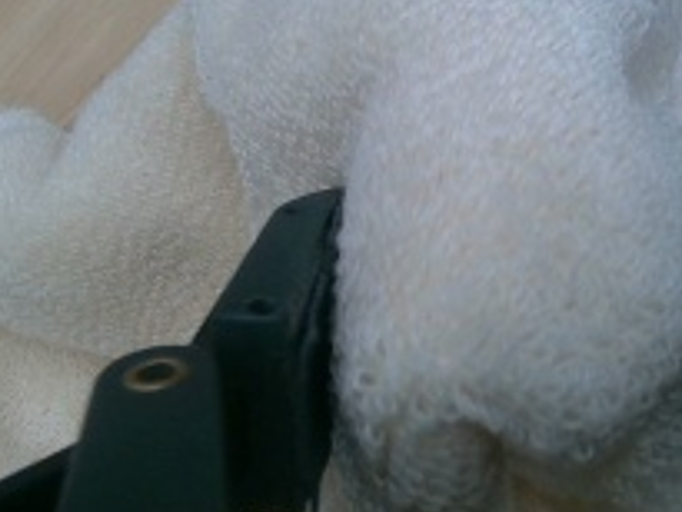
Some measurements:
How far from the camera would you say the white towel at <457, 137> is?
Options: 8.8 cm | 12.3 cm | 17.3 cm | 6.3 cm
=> 8.8 cm
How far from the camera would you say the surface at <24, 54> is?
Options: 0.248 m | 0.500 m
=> 0.248 m
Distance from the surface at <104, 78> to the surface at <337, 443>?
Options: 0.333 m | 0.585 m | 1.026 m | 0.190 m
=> 0.190 m
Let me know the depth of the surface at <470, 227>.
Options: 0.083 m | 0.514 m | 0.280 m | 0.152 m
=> 0.083 m
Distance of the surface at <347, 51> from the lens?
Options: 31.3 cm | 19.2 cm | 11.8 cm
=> 11.8 cm
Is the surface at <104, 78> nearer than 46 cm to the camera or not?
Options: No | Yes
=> Yes
